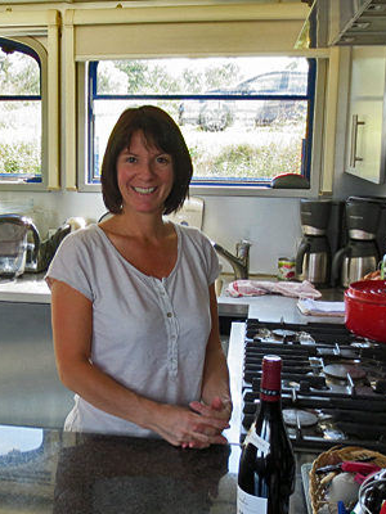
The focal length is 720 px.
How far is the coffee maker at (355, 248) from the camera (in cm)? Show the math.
Edges: (367, 200), (348, 286)
Actual size ≈ 36.8 cm
Size in pixels = √((367 − 348)² + (286 − 200)²) = 88 px
Depth = focal length × actual size / size in pixels = 720 × 36.8 / 88 = 301.1 cm
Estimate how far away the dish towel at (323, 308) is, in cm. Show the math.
Edges: (296, 306), (345, 310)
Actual size ≈ 17.8 cm
Size in pixels = √((345 − 296)² + (310 − 306)²) = 49 px
Depth = focal length × actual size / size in pixels = 720 × 17.8 / 49 = 261.6 cm
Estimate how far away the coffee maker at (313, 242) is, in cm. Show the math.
Edges: (318, 199), (310, 283)
Actual size ≈ 37.3 cm
Size in pixels = √((318 − 310)² + (283 − 199)²) = 84 px
Depth = focal length × actual size / size in pixels = 720 × 37.3 / 84 = 319.7 cm
